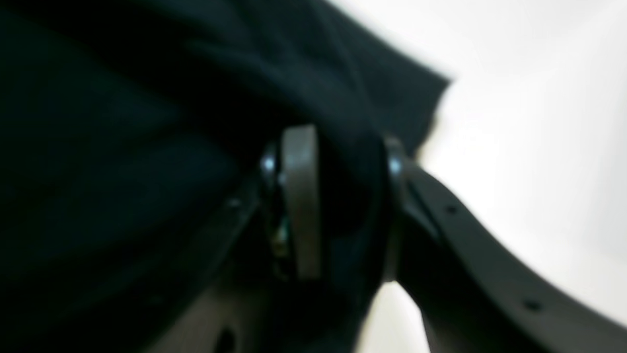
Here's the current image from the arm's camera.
Euclidean distance the surface at (559, 26) to the surface at (419, 209) ... 20.3 cm
the surface at (565, 32)–the surface at (433, 192) distance ... 19.8 cm
depth reading for the surface at (592, 125) ... 19.9 cm
Euclidean distance the surface at (125, 216) to the surface at (592, 125) ... 24.0 cm
